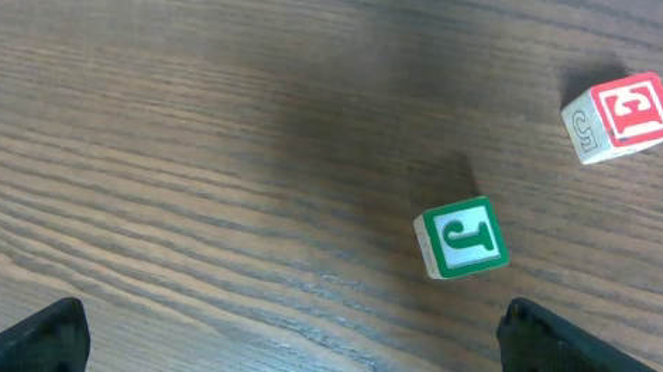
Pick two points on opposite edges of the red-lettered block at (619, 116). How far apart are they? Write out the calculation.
Real size ≈ 3.2 cm
Opposite edges: (606, 83), (634, 151)
Apparent size = √((634 - 606)² + (151 - 83)²) = 74 px
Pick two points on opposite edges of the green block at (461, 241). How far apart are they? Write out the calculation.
Real size ≈ 2.9 cm
Opposite edges: (452, 205), (469, 273)
Apparent size = √((469 - 452)² + (273 - 205)²) = 70 px
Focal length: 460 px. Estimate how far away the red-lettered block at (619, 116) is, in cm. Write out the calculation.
Depth = focal length · real size / apparent size = 460 · 3.2 / 74 = 19.9 cm
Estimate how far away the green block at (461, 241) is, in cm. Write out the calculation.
Depth = focal length · real size / apparent size = 460 · 2.9 / 70 = 19.1 cm
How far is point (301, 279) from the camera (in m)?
0.230
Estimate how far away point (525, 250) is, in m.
0.219
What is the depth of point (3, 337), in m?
0.076
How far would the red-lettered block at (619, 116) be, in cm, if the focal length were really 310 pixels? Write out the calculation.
Depth = focal length · real size / apparent size = 310 · 3.2 / 74 = 13.4 cm
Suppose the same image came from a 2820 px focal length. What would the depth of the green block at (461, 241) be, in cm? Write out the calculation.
Depth = focal length · real size / apparent size = 2820 · 2.9 / 70 = 116.8 cm
